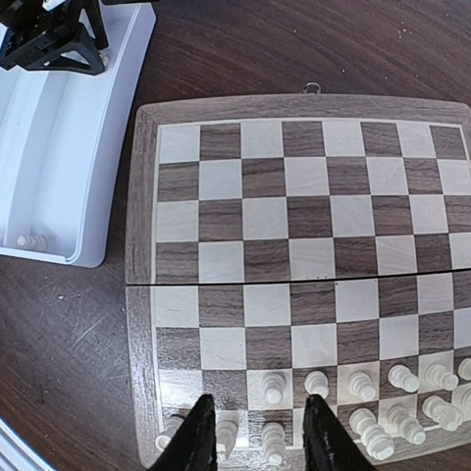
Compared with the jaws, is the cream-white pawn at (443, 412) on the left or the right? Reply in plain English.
Measured against the claw, the cream-white pawn at (443, 412) lies right.
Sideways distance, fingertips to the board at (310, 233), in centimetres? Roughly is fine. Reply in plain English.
The off-center distance of the board at (310, 233) from the gripper centerline is 4 centimetres to the right.
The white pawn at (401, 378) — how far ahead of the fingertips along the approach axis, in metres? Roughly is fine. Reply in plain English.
The forward distance from the fingertips along the gripper's pointing direction to the white pawn at (401, 378) is 0.07 metres.
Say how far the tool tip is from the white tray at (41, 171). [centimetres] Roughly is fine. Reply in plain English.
The separation between the fingertips and the white tray at (41, 171) measures 29 centimetres.
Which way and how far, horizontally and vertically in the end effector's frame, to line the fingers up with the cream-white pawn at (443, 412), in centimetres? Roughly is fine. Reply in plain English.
To line the gripper up with the cream-white pawn at (443, 412) in its own frame, it should move 12 centimetres to the right and 9 centimetres down.
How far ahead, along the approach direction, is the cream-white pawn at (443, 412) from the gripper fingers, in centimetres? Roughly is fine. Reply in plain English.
Along the gripper's pointing direction, the cream-white pawn at (443, 412) lies ahead of the fingertips by 5 centimetres.
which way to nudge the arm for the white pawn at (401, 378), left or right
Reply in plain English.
The lateral correction needed for the white pawn at (401, 378) is to the right.
